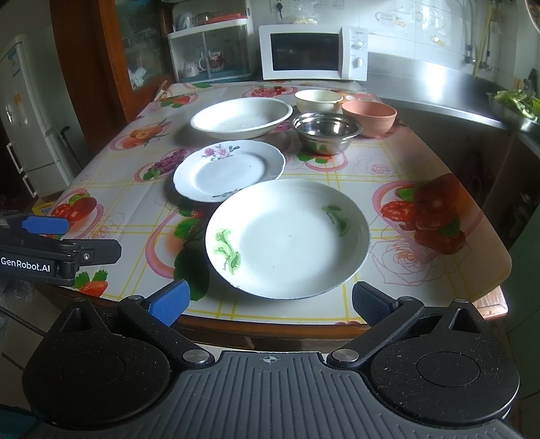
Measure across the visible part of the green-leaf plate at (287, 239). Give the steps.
True size ≈ 17.6 cm
Endpoints: (205, 239), (370, 239)
Size in the image = 370 − 205 = 165 px
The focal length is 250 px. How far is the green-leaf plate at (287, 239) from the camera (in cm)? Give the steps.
Distance = focal length × true size ÷ size in the image = 250 × 17.6 ÷ 165 = 26.7 cm
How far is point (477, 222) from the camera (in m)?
0.225
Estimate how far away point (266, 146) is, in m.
0.432
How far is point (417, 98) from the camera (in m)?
0.791
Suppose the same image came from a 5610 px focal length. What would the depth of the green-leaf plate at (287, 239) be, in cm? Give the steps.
Distance = focal length × true size ÷ size in the image = 5610 × 17.6 ÷ 165 = 598.4 cm
